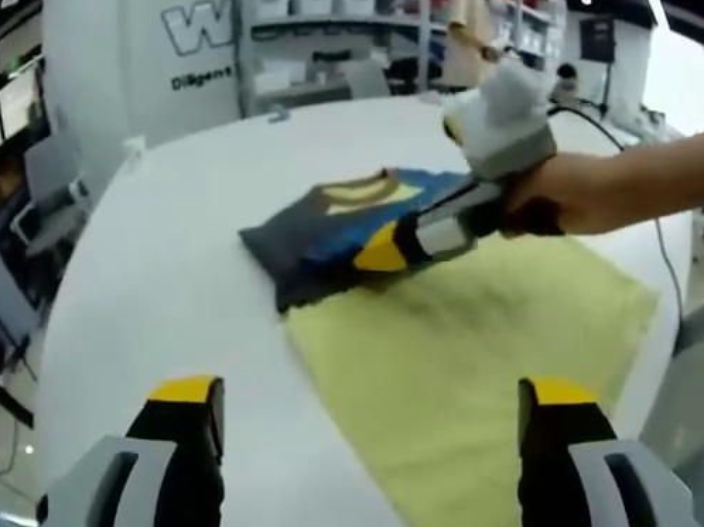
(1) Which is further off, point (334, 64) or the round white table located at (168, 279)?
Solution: Point (334, 64).
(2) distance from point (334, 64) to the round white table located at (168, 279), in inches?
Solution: ~111.9 inches.
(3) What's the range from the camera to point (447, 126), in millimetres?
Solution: ~197 millimetres.
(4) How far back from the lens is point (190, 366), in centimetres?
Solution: ~22.2 centimetres.
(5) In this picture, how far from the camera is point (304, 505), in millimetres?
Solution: ~143 millimetres.
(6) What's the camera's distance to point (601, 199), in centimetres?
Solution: ~14.8 centimetres.
